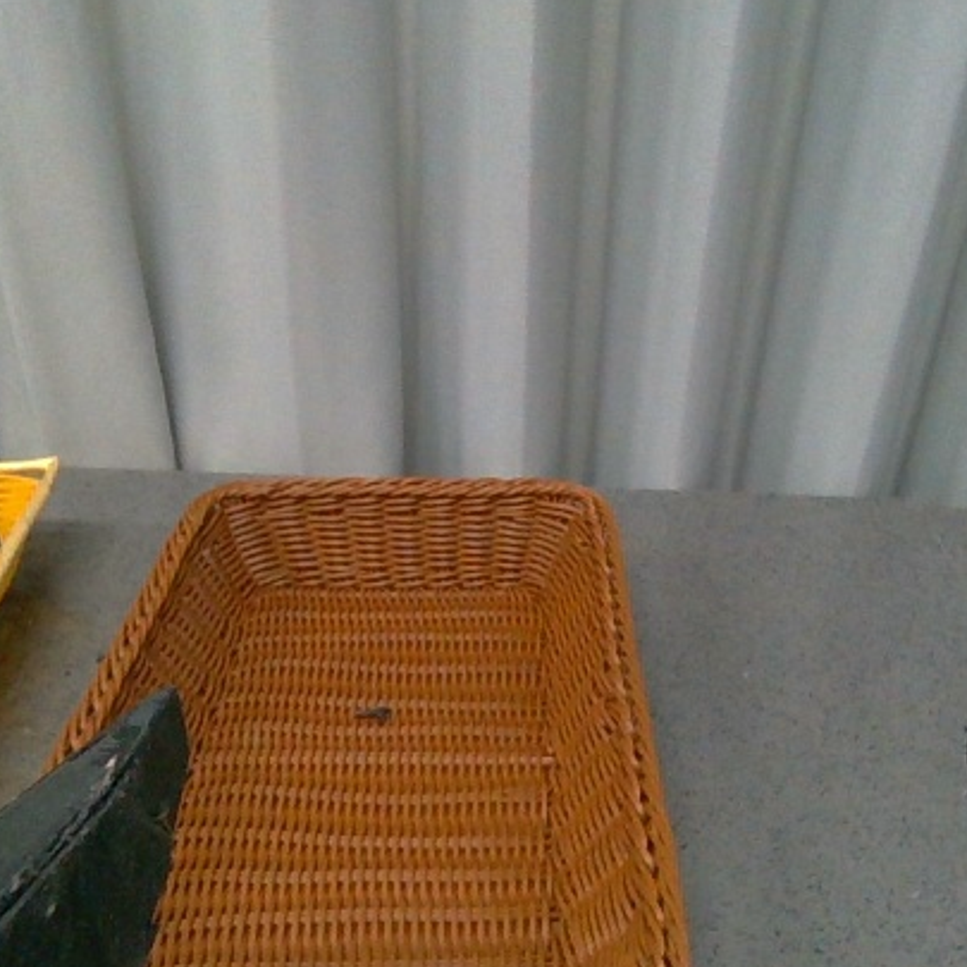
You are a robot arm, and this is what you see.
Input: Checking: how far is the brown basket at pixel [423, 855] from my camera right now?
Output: The brown basket lies at roughly 403 mm from the camera.
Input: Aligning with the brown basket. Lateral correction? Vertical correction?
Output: The sideways and vertical offset from the gripper's axis to the brown basket is 33 mm left and 263 mm down.
